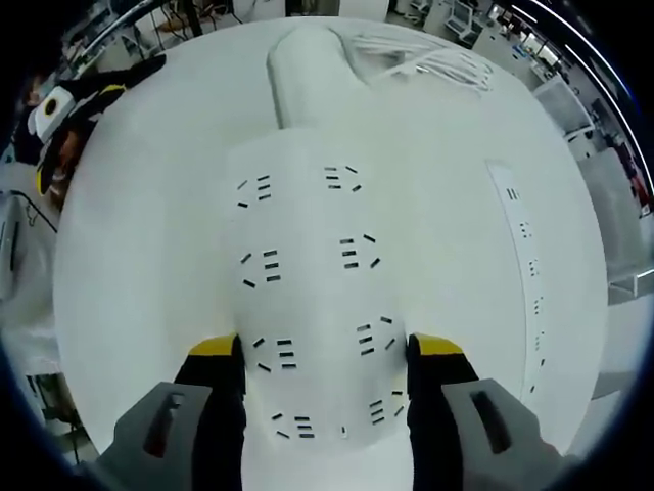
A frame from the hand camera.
**Let me know the depth of pixel column 339, row 75. [centimetres] Reply in plain English.**
Somewhere near 19.9 cm.

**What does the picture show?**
A fisheye view of a round white table with a white sheet bearing groups of short black marks, a white strip, a bundle of white cable and two dark gripper fingers with yellow tips.

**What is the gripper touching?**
Its fingers are on either side of the white piece with black marks, seemingly gripping or touching its edges.

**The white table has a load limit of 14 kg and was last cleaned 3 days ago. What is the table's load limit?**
The table's load limit is 14 kg.

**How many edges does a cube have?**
A cube has 12 edges.

**Where along the depth axis is pixel column 410, row 319, counting from the camera in centimetres? Reply in plain English.**
Pixel column 410, row 319 sits about 13.3 cm away.

**Does the camera see the white tabletop @ column 143, row 224 at a greater distance than the point @ column 307, row 308?**
yes

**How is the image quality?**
Bright but slightly soft, with fisheye distortion.

